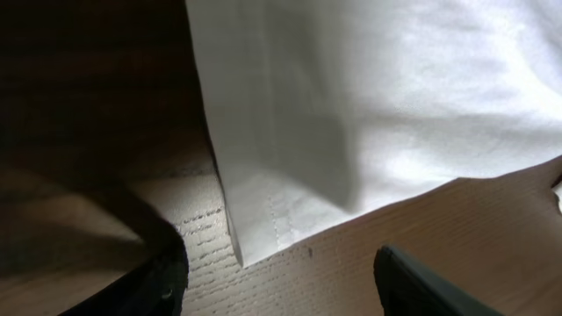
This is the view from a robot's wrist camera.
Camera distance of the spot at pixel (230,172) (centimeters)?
Roughly 9.0 cm.

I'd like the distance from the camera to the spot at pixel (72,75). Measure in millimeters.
Roughly 65 mm.

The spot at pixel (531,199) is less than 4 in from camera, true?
Nope.

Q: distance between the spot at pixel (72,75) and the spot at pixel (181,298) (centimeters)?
Roughly 7.1 cm.

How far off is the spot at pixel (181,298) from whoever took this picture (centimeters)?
Roughly 9.1 cm.

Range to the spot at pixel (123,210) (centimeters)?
Roughly 8.2 cm.

